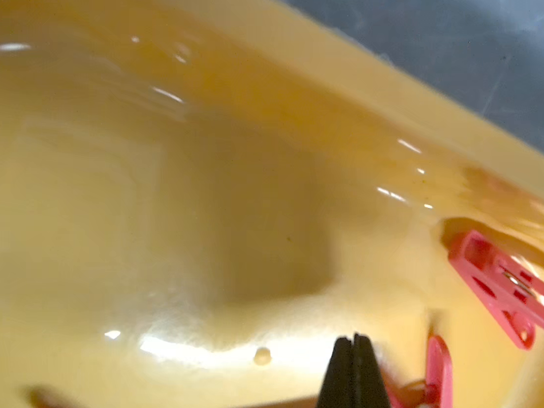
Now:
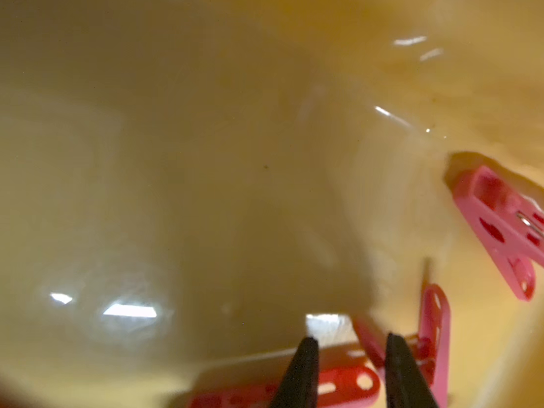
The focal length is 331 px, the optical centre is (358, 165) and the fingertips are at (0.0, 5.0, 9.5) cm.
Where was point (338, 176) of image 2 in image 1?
[348, 241]
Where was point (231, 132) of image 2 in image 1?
[259, 209]
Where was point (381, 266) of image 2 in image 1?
[389, 318]
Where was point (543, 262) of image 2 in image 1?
[531, 317]
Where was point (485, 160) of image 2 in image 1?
[475, 224]
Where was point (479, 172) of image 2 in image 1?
[470, 236]
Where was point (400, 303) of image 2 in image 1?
[407, 351]
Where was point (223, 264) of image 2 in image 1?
[253, 316]
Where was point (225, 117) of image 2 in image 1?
[254, 197]
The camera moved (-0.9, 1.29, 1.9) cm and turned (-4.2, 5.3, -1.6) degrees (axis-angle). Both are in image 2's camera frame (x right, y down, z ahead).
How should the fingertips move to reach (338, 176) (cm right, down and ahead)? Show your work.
Match in image 1: (348, 241)
Lens distortion: small, but non-square pixels can throw off triangulation
Depth by eye: about 9.3 cm
Right of the camera = (x - centre x) * depth / focal length = (338 - 358) * 9.3 / 331 = -0.6 cm
Down from the camera = (y - centre y) * depth / focal length = (176 - 165) * 9.3 / 331 = 0.3 cm
From the fingertips = (right, down, depth) - fingertips = (-0.6, 0.3, 9.3) - (0.0, 5.0, 9.5) = (-0.6, -4.7, -0.2) cm
Between the fingers? no
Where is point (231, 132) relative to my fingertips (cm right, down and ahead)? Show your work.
Match in image 1: (259, 209)
Lens distortion: small, but non-square pixels can throw off triangulation
Depth by eye: about 8.2 cm
Right of the camera = (x - centre x) * depth / focal length = (231 - 358) * 8.2 / 331 = -3.1 cm
Down from the camera = (y - centre y) * depth / focal length = (132 - 165) * 8.2 / 331 = -0.8 cm
From the fingertips = (right, down, depth) - fingertips = (-3.1, -0.8, 8.2) - (0.0, 5.0, 9.5) = (-3.1, -5.8, -1.3) cm
Between the fingers? no
